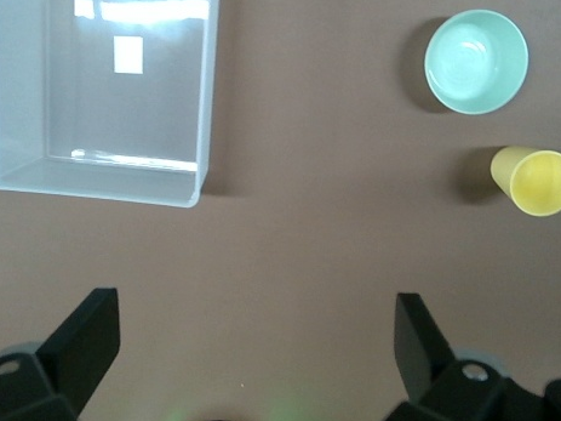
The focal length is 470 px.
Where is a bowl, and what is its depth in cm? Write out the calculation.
Position in the image: (475, 62)
Endpoints: (424, 61), (527, 61)
Span in pixels = 527 - 424 = 103 px
True span ≈ 11.7 cm
Distance = focal length * true span / span in pixels = 470 * 11.7 / 103 = 53.4 cm
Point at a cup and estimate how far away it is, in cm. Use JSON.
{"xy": [538, 178], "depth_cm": 59.3}
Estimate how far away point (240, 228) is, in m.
0.64
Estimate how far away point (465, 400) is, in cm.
9.5
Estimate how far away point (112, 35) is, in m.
0.59
